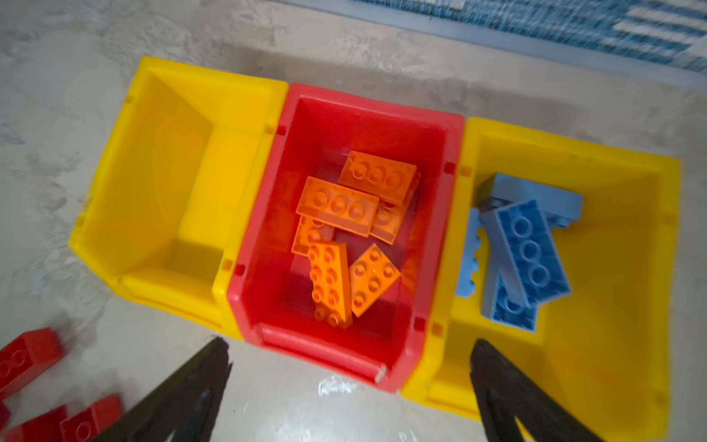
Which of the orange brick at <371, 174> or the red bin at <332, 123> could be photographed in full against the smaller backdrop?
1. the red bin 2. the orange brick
2. the orange brick
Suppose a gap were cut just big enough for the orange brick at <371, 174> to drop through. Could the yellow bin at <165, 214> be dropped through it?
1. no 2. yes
1. no
